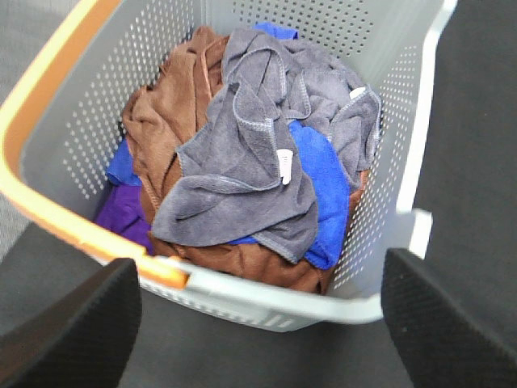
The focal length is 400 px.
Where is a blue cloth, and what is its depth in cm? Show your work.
Pixel: (119, 173)
Edge pixels: (106, 171), (131, 162)
Apparent span = √((131 − 106)² + (171 − 162)²) = 27 px
Physical span ≈ 2.5 cm
Depth = focal length × physical span / apparent span = 400 × 2.5 / 27 = 37.0 cm
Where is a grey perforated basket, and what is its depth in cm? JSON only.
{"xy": [386, 38], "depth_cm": 45.1}
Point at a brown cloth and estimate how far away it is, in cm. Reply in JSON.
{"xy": [164, 115], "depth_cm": 39.5}
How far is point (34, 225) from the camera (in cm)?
39.4
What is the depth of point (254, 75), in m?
0.410
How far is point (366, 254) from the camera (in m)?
0.305
